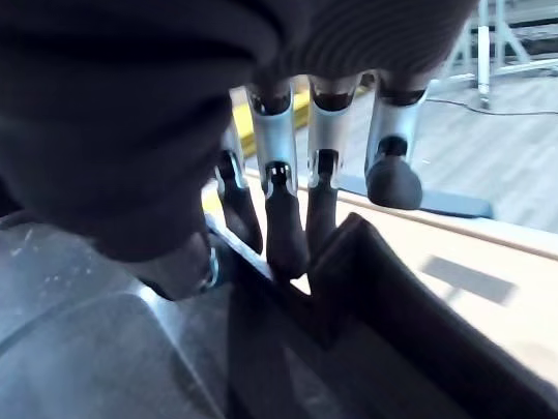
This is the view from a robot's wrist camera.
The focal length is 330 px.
(1) Can you see whether point (256,43) or point (87,263) is farther from the camera?
Solution: point (87,263)
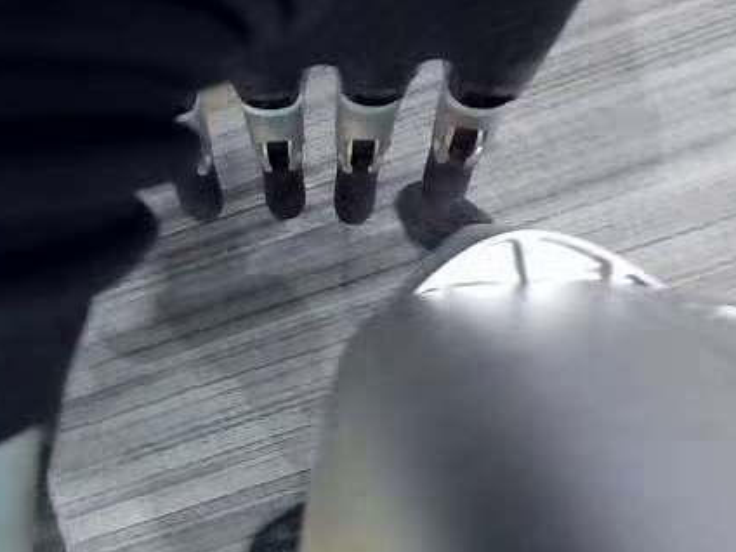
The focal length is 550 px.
(2) Can you see whether point (39,360) or point (139,381) is farther from the camera?
Solution: point (139,381)
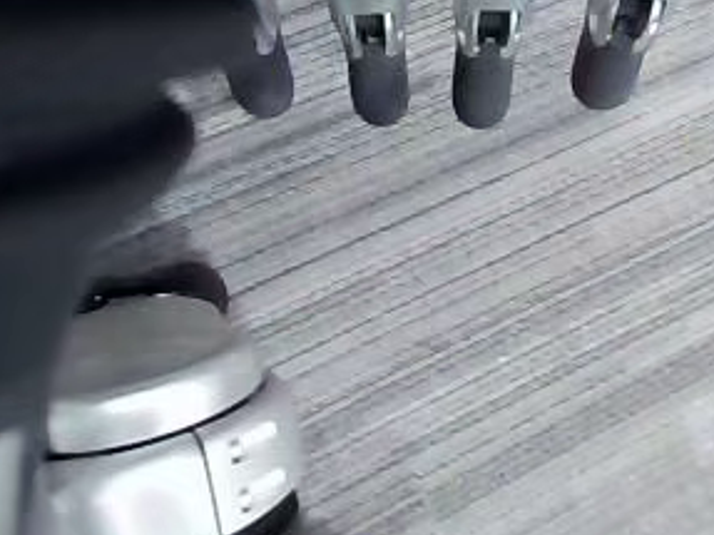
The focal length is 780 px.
(3) Can you see whether point (3,357) or point (541,232) is farther from the camera?
Solution: point (541,232)
